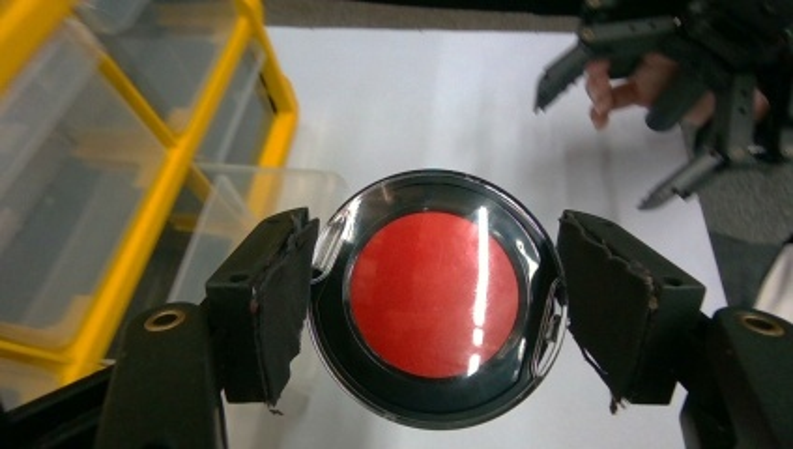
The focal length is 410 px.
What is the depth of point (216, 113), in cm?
26.4
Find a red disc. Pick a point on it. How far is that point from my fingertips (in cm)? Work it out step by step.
Where the fingertips would meet: pixel (431, 251), depth ~ 11.4 cm
Red disc: pixel (432, 283), depth ~ 8.2 cm
Forward = object depth - fingertip depth = 8.2 - 11.4 = -3.2 cm
Right of the fingertips ~ -0.2 cm
Down from the fingertips ~ 0.4 cm
Total distance = sqrt(forward**2 + right**2 + down**2) = sqrt((-3.2)**2 + (-0.2)**2 + 0.4**2) = 3.2 cm
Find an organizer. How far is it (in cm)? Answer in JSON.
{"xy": [146, 90], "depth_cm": 21.0}
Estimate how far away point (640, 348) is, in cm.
6.9
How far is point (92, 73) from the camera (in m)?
0.177
